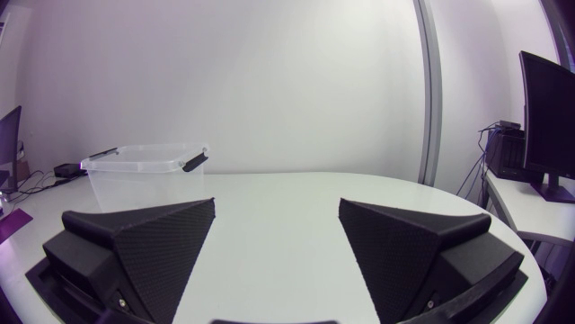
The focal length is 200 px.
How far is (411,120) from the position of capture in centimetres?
78.3

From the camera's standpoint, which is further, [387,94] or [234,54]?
[387,94]

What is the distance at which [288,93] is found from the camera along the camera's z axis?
750mm

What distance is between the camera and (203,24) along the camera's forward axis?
0.672 meters

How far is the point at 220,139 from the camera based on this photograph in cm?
78.5

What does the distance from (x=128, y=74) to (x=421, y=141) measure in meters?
1.408

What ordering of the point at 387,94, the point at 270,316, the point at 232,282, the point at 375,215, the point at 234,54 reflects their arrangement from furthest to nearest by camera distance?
the point at 387,94, the point at 234,54, the point at 232,282, the point at 270,316, the point at 375,215

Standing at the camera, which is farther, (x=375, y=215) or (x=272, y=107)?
(x=272, y=107)

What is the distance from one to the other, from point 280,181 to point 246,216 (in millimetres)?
252

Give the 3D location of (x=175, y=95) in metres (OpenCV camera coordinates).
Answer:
(-0.423, -0.228, 0.738)

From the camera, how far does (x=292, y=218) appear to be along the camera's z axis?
45.9cm

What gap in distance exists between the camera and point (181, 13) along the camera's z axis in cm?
65.1

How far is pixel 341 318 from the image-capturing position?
188 mm

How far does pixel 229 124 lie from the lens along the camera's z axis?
0.773 metres

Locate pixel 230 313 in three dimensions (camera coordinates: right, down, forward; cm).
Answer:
(-6.5, 21.4, 20.2)

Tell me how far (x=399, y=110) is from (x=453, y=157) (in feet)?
1.517

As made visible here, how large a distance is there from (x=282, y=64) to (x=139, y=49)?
0.656 m

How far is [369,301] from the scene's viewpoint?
0.206 m

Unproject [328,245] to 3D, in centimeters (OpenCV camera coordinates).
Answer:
(9.3, 17.7, 35.1)

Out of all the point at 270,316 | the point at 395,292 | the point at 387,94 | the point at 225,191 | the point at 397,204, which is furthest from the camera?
the point at 387,94

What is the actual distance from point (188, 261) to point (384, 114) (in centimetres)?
88.1

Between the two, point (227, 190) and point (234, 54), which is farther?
point (234, 54)

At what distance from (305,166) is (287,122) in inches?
7.38
